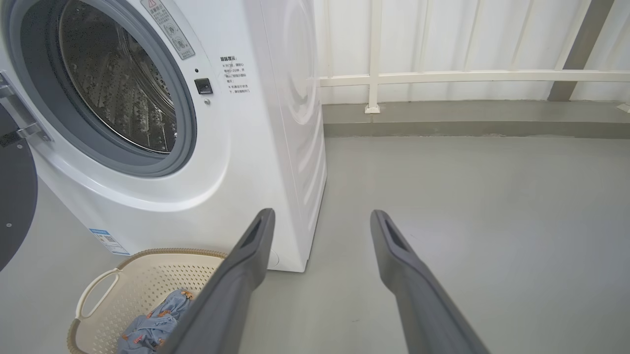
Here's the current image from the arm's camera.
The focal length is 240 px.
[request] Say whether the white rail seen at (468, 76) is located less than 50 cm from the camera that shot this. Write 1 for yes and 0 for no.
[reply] 0
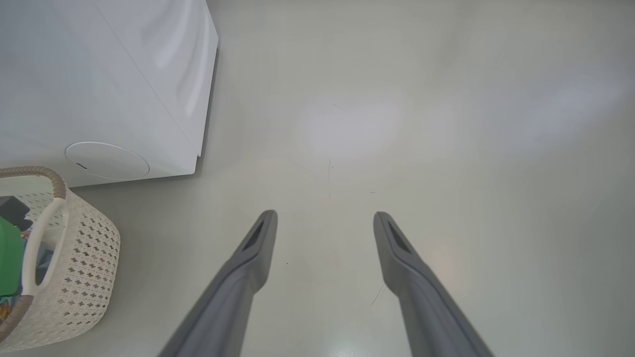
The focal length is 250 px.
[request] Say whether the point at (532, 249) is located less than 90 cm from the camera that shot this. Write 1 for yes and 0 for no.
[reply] 1
